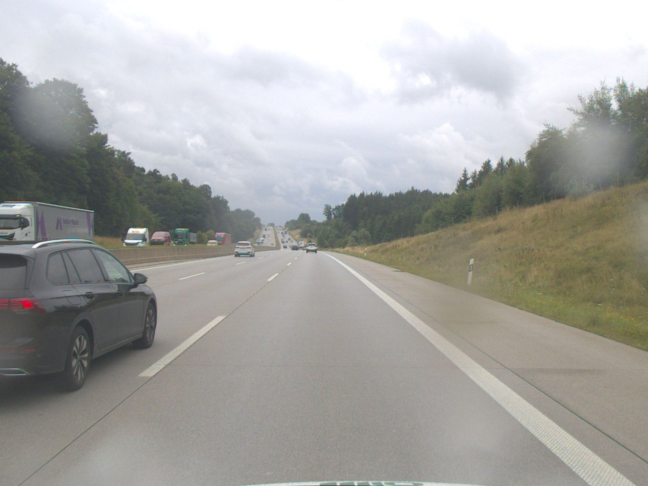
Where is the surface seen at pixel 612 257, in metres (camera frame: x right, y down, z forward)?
(10.89, 0.52, 24.46)

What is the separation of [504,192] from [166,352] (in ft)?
243

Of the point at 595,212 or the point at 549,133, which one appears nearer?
the point at 595,212

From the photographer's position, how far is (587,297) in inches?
785

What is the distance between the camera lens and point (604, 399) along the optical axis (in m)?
6.54

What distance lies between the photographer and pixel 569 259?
27.7 meters

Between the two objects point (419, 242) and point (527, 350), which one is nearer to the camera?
point (527, 350)

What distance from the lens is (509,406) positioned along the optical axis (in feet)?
20.6

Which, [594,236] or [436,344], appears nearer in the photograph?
[436,344]

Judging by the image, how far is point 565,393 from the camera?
6.75m

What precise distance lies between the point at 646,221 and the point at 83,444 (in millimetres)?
28228

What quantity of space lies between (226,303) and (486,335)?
24.6 ft

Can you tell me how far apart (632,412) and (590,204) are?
38.3 meters

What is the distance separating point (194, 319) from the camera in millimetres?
12915

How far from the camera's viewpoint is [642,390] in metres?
6.98

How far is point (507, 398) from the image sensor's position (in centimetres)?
657

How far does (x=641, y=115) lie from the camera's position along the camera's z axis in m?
58.7

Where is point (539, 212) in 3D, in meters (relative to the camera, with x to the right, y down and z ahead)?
(16.38, -2.18, 49.42)

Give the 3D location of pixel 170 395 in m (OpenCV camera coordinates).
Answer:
(-1.53, 1.46, 6.58)

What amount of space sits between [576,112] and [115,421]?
65184mm

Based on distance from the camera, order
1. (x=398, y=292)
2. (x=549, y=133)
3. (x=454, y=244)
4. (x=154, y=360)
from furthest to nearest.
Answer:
(x=549, y=133) → (x=454, y=244) → (x=398, y=292) → (x=154, y=360)

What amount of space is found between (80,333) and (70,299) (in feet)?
1.09

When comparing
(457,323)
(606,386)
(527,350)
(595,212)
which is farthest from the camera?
(595,212)
